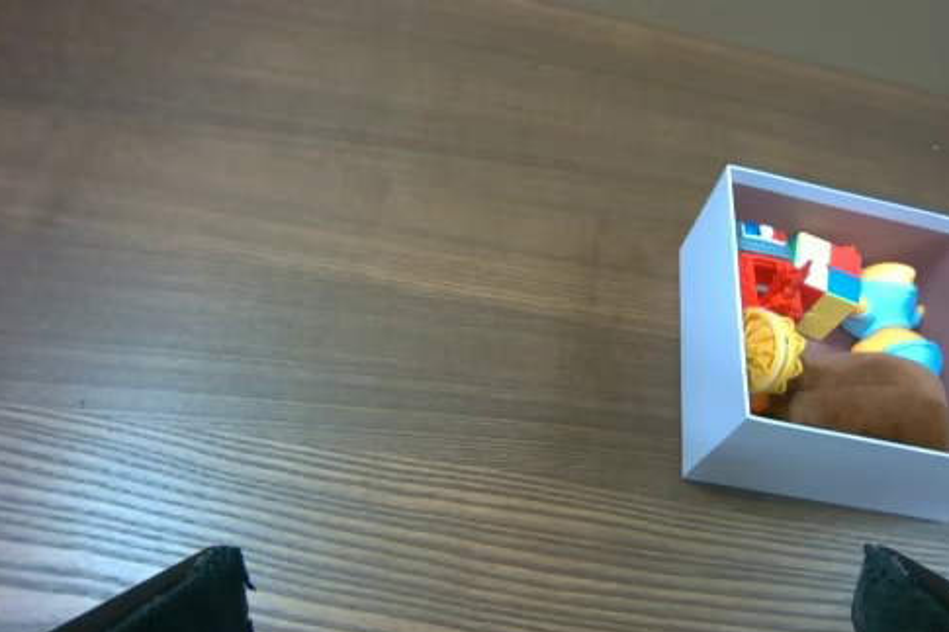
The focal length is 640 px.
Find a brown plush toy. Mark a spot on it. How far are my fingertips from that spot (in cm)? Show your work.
Where the fingertips would meet: pixel (549, 578), depth ≈ 9.5 cm
Brown plush toy: pixel (869, 394), depth ≈ 36.4 cm
Forward = object depth − fingertip depth = 36.4 − 9.5 = 26.9 cm
Right of the fingertips ≈ 18.1 cm
Down from the fingertips ≈ -1.1 cm
Distance = √(forward² + right² + down²) = √(26.9² + 18.1² + (-1.1)²) = 32.4 cm
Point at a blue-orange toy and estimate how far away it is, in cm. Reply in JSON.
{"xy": [887, 319], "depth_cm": 45.3}
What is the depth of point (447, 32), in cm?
58.0
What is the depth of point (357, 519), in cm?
34.7
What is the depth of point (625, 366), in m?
0.43
